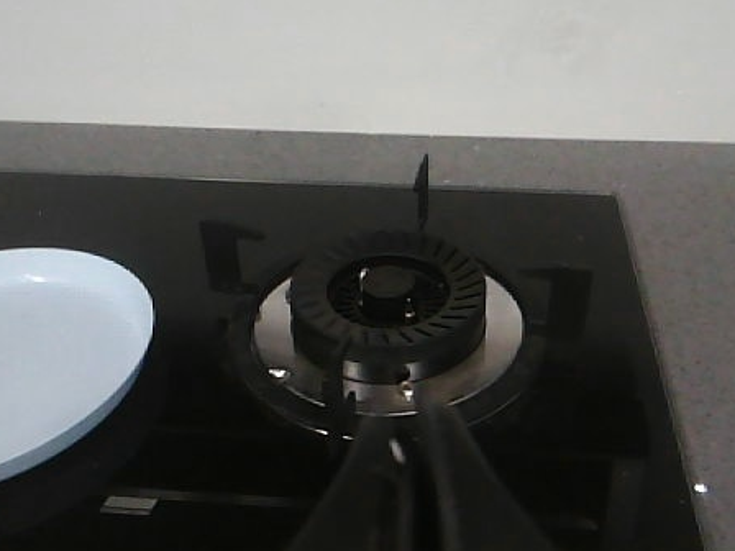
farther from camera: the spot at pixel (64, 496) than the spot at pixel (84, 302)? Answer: no
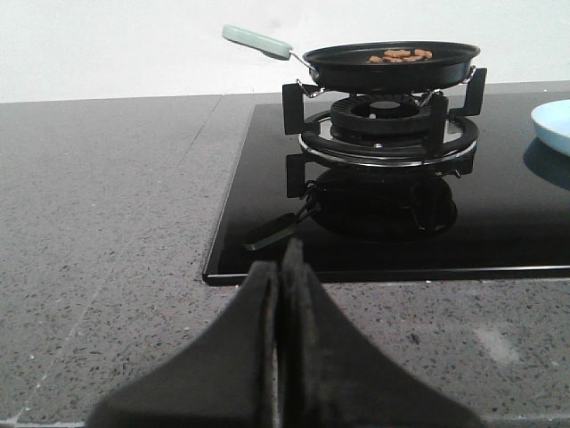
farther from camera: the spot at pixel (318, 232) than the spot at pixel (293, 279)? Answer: yes
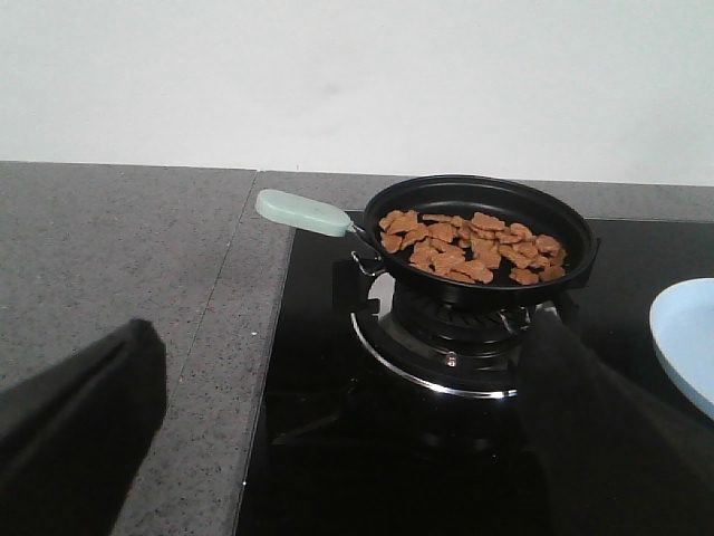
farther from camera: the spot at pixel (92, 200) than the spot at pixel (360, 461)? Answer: yes
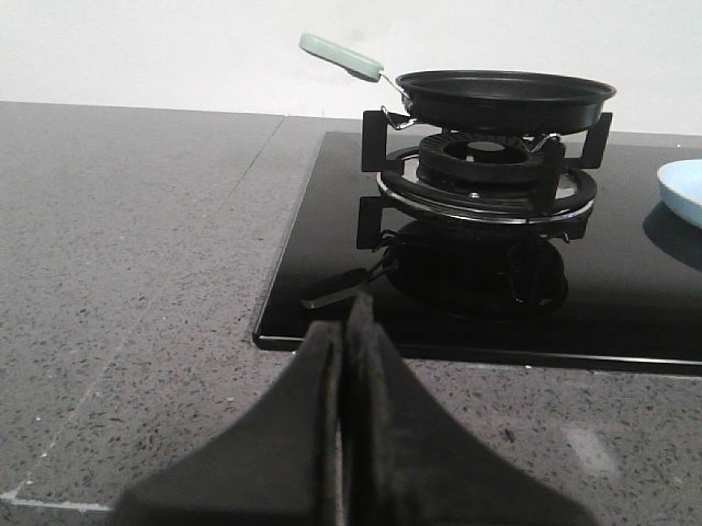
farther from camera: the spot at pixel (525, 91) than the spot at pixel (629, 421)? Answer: yes
